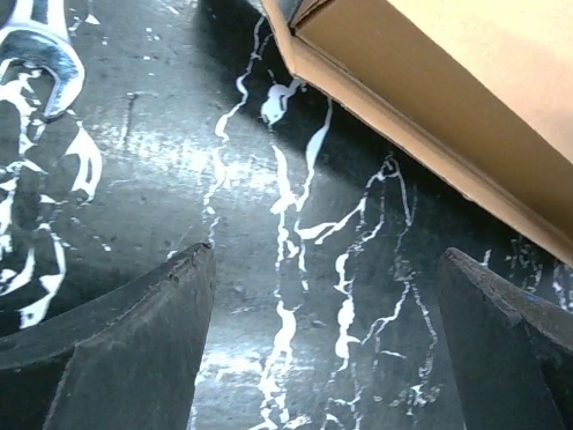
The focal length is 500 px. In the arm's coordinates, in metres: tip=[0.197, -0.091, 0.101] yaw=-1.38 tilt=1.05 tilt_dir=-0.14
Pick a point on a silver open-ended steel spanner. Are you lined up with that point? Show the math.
Silver open-ended steel spanner: at (29, 41)
Spot straight below the gripper: (226, 252)
Error right in the image: about -0.082 m
Error up in the image: about 0.079 m
Image right, in the arm's axes = (cos(yaw), sin(yaw)) = (cos(-1.38), sin(-1.38)) = (0.190, -0.982)
Image up, in the arm's axes = (-sin(yaw), cos(yaw)) = (0.982, 0.190)
Move = error right * image right + error up * image up = -0.082 * (0.190, -0.982) + 0.079 * (0.982, 0.190) = (0.062, 0.096) m
Target = tip + move = (0.197, -0.091) + (0.062, 0.096) = (0.259, 0.005) m
Length of the move = sqrt(0.062^2 + 0.096^2) = 0.114 m
Lined up (within 0.02 m)? 0.114 >= 0.02, so no
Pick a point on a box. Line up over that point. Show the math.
Box: at (512, 37)
Spot straight below the gripper: (226, 252)
Error right in the image: about 0.111 m
Error up in the image: about 0.099 m
Image right, in the arm's axes = (cos(yaw), sin(yaw)) = (cos(-1.38), sin(-1.38)) = (0.190, -0.982)
Image up, in the arm's axes = (-sin(yaw), cos(yaw)) = (0.982, 0.190)
Move = error right * image right + error up * image up = 0.111 * (0.190, -0.982) + 0.099 * (0.982, 0.190) = (0.118, -0.090) m
Target = tip + move = (0.197, -0.091) + (0.118, -0.090) = (0.315, -0.181) m
Length of the move = sqrt(0.118^2 + (-0.090)^2) = 0.148 m
Lined up to begin with (within 0.02 m)? 0.148 >= 0.02, so no
